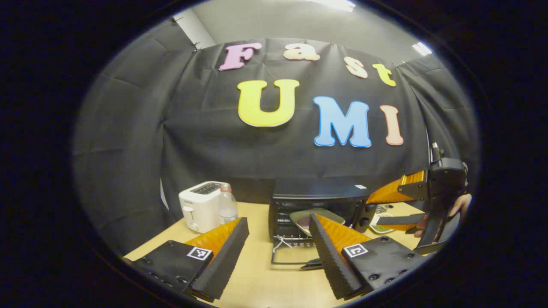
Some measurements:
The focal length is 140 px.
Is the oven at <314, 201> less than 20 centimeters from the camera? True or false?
False.
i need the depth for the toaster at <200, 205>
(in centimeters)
36.6 centimeters.
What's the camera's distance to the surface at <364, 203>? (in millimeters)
334 millimeters.
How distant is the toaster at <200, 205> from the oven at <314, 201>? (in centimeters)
34.8 centimeters.
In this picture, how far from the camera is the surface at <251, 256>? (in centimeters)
30.2 centimeters.
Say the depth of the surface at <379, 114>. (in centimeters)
66.2 centimeters.
